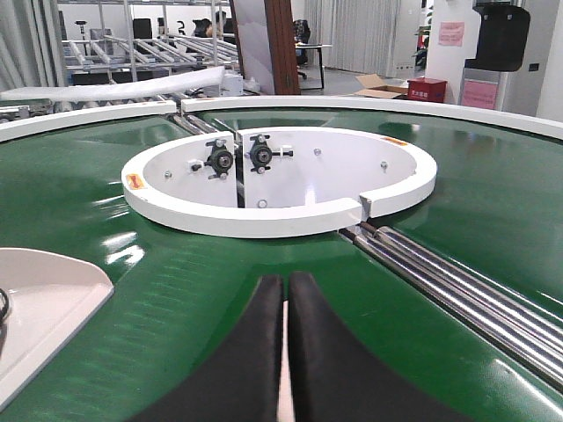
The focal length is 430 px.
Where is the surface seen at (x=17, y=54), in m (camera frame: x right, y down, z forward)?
(-1.443, -0.778, 2.389)

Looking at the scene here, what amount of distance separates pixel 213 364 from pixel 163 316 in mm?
451

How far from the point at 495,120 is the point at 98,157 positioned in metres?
1.178

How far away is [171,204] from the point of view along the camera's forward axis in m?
0.697

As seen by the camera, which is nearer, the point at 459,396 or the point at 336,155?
the point at 459,396

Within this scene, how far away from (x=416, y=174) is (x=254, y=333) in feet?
2.583

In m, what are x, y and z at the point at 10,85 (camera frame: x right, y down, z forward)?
(-1.453, -0.596, 2.352)

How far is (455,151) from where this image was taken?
112.4 cm

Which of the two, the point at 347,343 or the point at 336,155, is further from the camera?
the point at 336,155

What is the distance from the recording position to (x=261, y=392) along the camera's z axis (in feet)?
0.215

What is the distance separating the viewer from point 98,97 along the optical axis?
1.941 m

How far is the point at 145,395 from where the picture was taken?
1.291 feet

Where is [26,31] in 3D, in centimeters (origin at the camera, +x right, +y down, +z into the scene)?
(-142.6, -92.6, 245.0)

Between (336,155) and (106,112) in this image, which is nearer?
(336,155)

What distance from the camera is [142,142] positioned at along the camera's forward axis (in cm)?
119.7

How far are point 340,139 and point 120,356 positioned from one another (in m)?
0.839

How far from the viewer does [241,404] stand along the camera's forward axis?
6.1 centimetres

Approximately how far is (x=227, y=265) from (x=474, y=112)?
1.172 m

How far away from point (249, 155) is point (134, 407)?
835 mm

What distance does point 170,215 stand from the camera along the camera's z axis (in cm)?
68.5

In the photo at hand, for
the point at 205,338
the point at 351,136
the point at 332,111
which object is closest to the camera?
the point at 205,338

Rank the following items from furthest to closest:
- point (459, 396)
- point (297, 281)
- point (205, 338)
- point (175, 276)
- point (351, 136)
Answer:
point (351, 136)
point (175, 276)
point (205, 338)
point (459, 396)
point (297, 281)

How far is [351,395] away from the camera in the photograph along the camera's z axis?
6.4 cm
